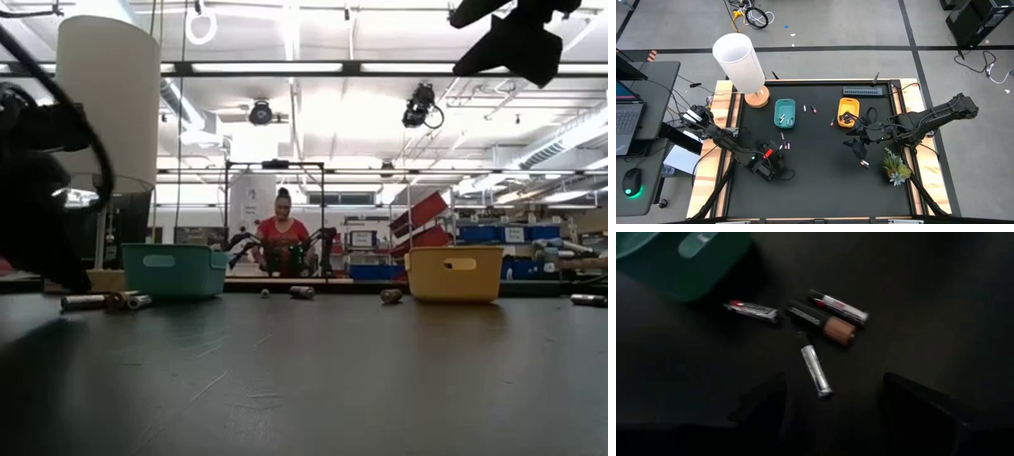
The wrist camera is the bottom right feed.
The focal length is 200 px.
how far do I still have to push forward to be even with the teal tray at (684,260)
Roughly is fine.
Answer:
5 centimeters.
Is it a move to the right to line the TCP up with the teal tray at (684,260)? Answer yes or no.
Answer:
No.
